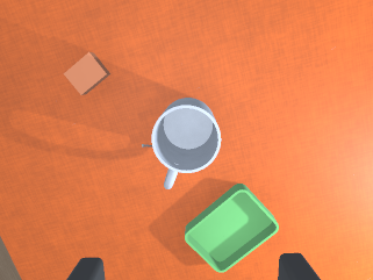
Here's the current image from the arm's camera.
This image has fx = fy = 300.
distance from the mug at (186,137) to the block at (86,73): 15 cm.
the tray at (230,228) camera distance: 43 cm.
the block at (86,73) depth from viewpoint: 38 cm.
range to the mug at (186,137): 41 cm.
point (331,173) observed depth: 42 cm.
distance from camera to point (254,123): 40 cm.
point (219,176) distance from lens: 42 cm.
